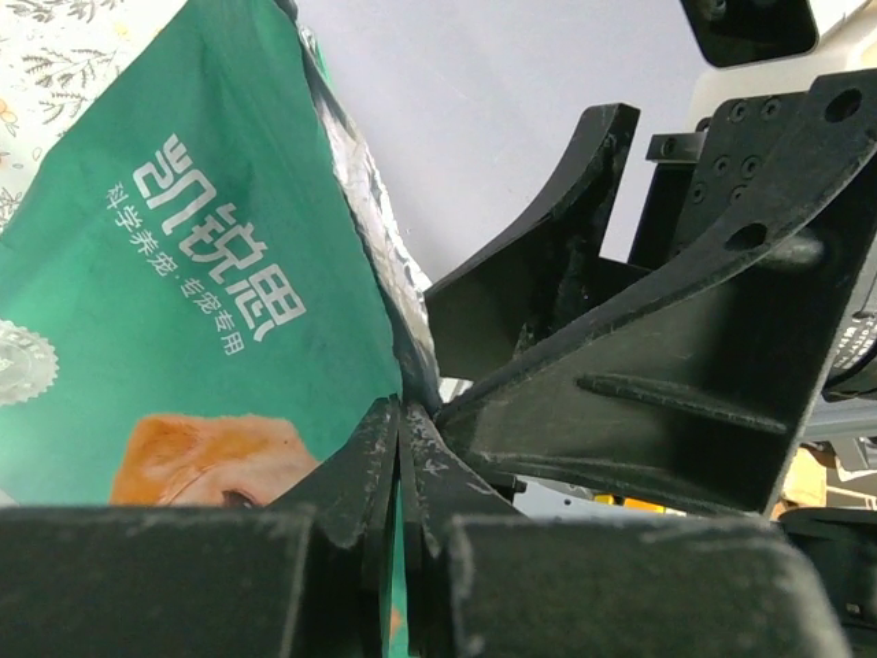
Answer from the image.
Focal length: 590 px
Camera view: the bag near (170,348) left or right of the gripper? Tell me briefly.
My answer: left.
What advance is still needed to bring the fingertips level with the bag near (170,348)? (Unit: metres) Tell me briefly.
I'd say 0.028 metres.
